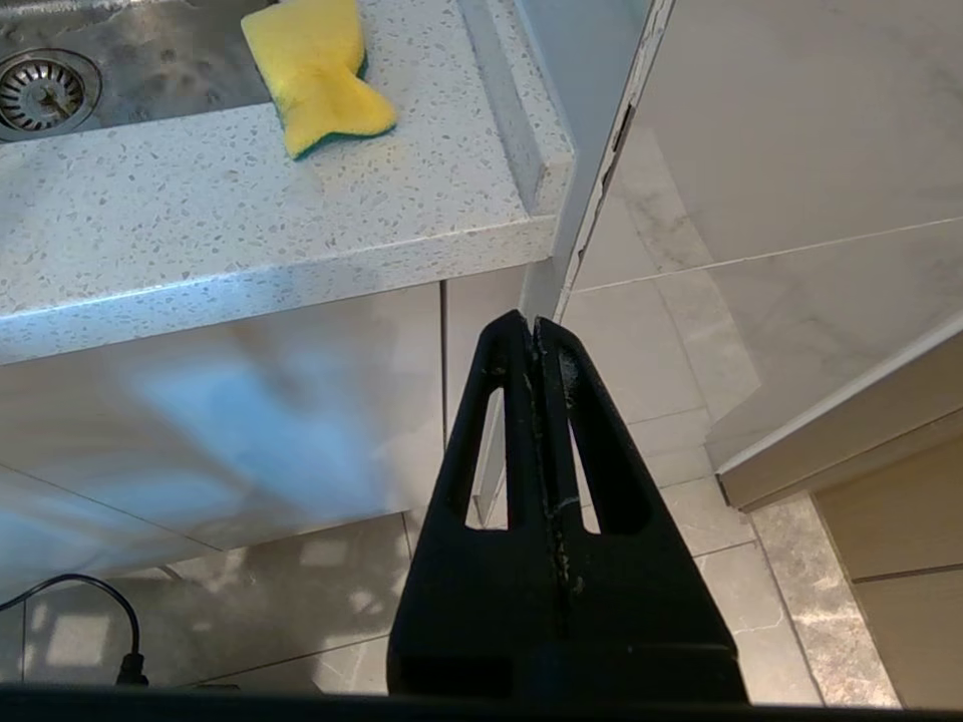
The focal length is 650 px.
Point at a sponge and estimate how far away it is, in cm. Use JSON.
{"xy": [320, 69], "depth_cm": 33.6}
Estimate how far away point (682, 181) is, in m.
0.30
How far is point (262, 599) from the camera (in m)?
0.99
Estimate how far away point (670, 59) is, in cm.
22.9
